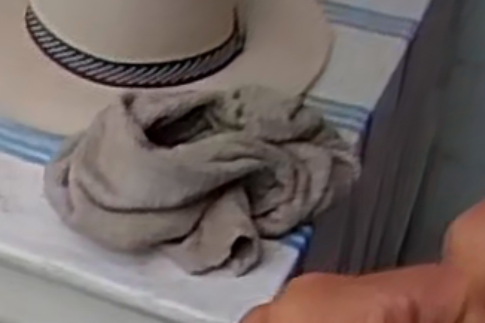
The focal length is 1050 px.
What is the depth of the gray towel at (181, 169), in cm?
74.7
